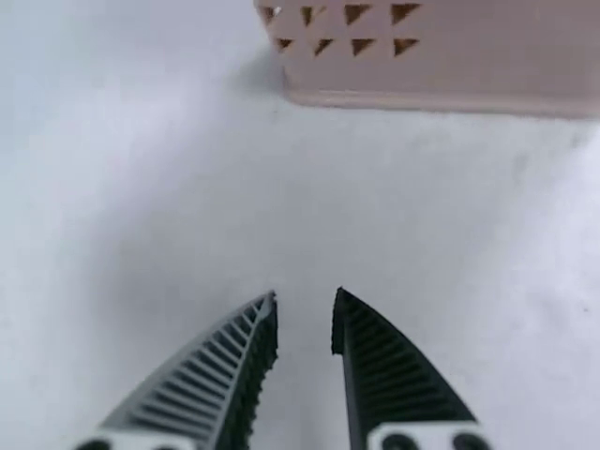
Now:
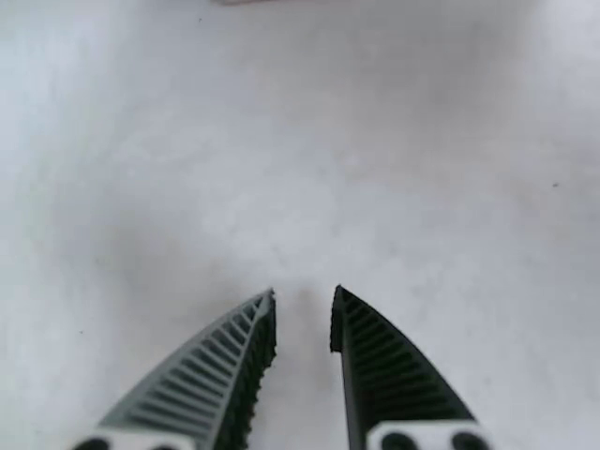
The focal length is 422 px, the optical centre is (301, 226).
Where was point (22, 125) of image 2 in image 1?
[97, 165]
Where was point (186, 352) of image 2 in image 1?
on the gripper
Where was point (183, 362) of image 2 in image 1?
on the gripper
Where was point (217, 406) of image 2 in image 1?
on the gripper
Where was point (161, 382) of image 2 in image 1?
on the gripper
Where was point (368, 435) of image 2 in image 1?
on the gripper
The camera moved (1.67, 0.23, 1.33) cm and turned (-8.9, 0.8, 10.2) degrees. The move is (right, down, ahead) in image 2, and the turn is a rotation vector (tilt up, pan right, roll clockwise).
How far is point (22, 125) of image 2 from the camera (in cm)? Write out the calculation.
Match in image 1: (97, 165)
Lens distortion: small
Without the rotation = (97, 165) rotated by (8.9, -0.8, -10.2) degrees = (70, 135)
Disparity in x = 70 - 22 = 48 px
Pixels from centre = 70 - 301 = -231 px
Depth = (focal length * move right - pixels from centre * move ahead) / disparity = (422 * 1.67 - (-231) * 1.33) / 48 = (704.74 - (-307.23)) / 48 = 1011.97 / 48 = 21.1 cm
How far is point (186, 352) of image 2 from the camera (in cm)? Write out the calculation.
Match in image 1: it moves with the camera, so can't triangulate
Depth by eye ≈ 10.1 cm
